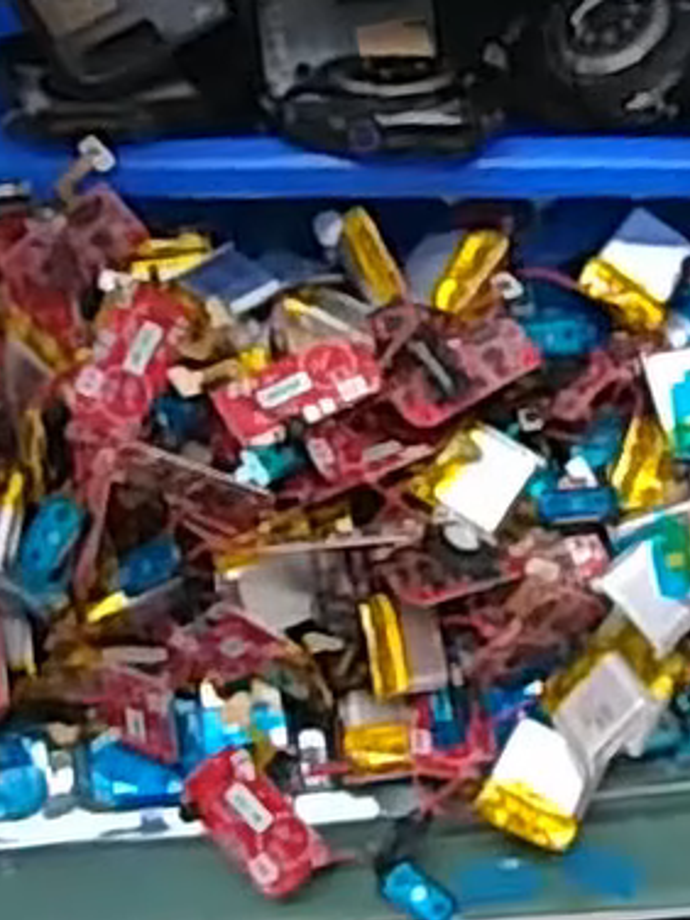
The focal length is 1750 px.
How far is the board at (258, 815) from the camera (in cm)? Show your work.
Opposite edges: (205, 759), (305, 885)
Physical span ≈ 3.0 cm
Span in the image = √((305 - 205)² + (885 - 759)²) = 161 px
Distance from the camera = focal length × physical span / span in the image = 1750 × 3.0 / 161 = 32.6 cm
